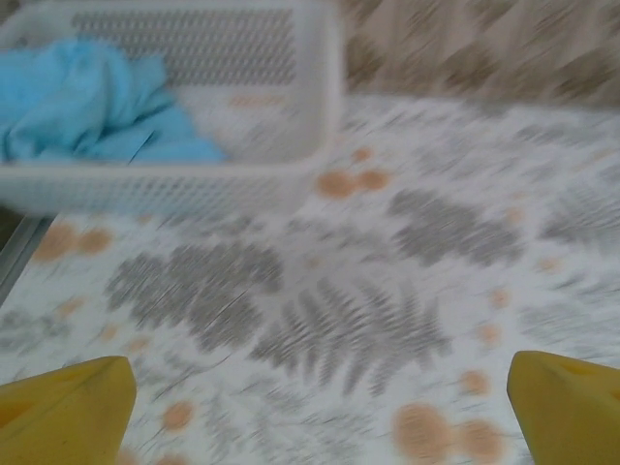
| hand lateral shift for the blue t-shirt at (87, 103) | Left 20.5 centimetres. |
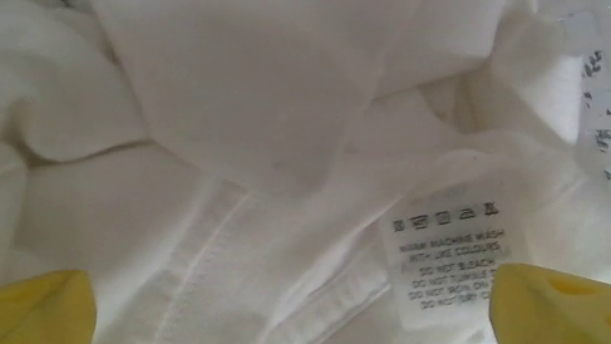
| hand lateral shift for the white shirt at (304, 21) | Right 0.2 centimetres. |
